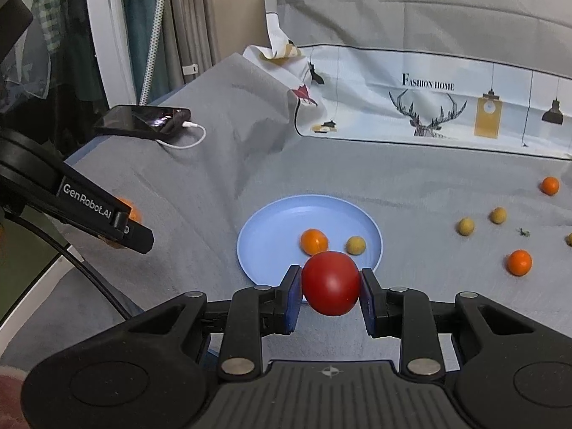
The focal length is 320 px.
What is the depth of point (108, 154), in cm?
35.8
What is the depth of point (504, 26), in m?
0.563
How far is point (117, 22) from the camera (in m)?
0.793
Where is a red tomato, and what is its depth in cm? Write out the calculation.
Location: (331, 282)
Edge pixels: (331, 251), (331, 316)
Apparent size = 316 - 251 = 65 px
True size ~ 2.8 cm
Distance from the camera = focal length * true size / apparent size = 320 * 2.8 / 65 = 13.8 cm
